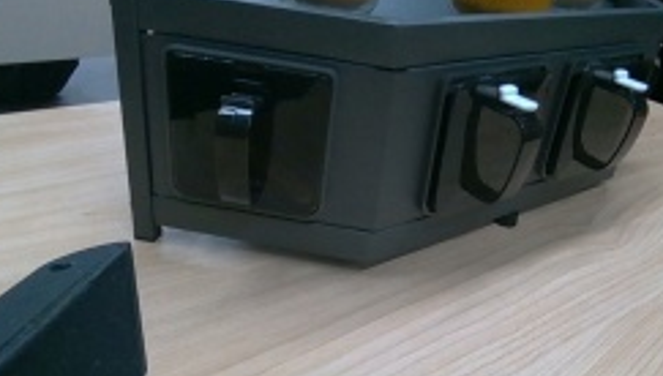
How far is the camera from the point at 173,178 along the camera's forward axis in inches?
14.52

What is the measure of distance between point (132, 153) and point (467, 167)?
0.682 ft

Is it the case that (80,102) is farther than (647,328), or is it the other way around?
(80,102)

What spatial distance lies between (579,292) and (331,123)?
20.1 centimetres

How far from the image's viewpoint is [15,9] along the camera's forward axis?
1.552m

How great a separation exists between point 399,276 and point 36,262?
8.83 inches

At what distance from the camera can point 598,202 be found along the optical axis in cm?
51.1

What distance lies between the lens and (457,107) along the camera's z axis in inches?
13.84

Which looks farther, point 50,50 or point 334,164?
point 50,50

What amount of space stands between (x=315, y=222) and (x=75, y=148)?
259 mm

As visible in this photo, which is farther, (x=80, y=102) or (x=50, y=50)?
(x=80, y=102)

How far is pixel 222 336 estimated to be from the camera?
12.59 inches

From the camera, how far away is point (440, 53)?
13.20 inches

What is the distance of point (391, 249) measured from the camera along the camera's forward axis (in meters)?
0.389

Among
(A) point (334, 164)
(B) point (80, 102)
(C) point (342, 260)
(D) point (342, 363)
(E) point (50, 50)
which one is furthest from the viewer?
(B) point (80, 102)

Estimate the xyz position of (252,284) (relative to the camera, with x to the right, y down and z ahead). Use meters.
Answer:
(-0.048, 0.060, 0.364)

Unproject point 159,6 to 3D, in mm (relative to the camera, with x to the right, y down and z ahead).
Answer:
(-90, -95, 323)

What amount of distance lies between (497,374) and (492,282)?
0.294ft

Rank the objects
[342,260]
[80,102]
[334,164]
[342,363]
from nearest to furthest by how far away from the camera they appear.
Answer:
[342,363]
[334,164]
[342,260]
[80,102]

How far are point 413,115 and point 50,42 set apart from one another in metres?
1.554

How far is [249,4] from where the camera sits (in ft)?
1.042

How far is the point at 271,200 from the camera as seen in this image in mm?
366

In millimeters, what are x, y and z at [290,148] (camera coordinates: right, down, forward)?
(-23, -22, 347)
